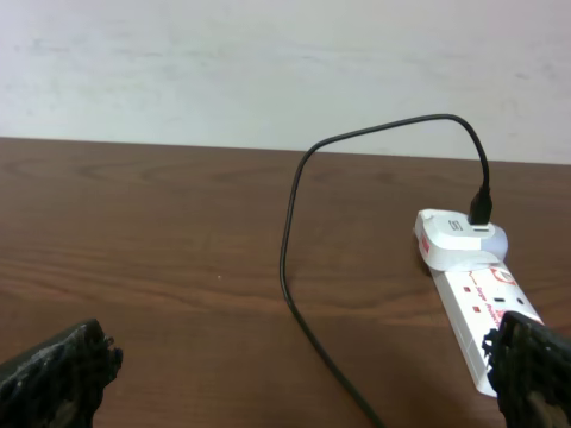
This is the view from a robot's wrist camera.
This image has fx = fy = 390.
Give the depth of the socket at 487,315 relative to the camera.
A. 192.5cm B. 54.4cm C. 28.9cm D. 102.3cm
C
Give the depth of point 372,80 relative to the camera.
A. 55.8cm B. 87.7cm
A
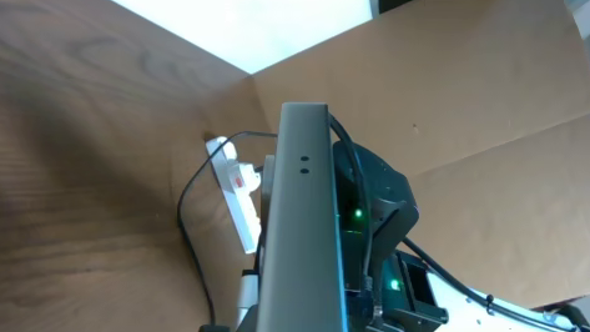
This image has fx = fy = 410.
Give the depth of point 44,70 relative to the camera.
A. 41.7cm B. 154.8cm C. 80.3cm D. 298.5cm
A
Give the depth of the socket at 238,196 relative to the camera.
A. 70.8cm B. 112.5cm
A
